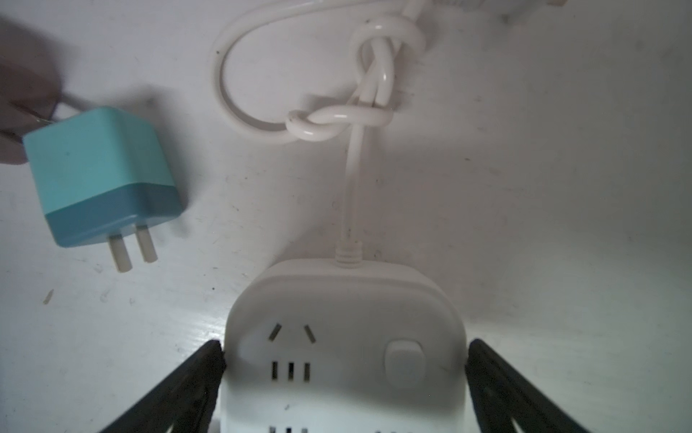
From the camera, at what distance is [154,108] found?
0.115 metres

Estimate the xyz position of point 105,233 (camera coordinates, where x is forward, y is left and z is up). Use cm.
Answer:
(10.1, 10.0, -0.8)

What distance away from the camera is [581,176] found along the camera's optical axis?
120 mm

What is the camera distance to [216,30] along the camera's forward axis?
0.372 feet

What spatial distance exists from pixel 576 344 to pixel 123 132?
0.231 meters

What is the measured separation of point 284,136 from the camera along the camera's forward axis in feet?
0.381

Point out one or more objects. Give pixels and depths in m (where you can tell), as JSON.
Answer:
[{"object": "teal plug", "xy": [101, 176], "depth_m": 0.095}, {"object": "table", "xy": [561, 188], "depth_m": 0.120}, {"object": "white socket", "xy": [344, 300]}]

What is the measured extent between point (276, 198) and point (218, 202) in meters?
0.029

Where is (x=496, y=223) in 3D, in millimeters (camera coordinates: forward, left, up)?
(121, -76, -5)

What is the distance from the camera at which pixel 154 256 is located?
0.121 meters

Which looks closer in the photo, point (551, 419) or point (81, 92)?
point (551, 419)

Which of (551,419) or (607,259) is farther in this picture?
(607,259)

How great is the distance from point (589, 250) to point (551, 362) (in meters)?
0.057

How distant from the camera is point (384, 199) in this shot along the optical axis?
4.73 inches

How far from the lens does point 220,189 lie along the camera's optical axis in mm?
118

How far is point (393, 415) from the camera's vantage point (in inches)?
3.27

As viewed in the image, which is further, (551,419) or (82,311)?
(82,311)

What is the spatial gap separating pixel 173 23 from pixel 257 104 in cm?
5.2
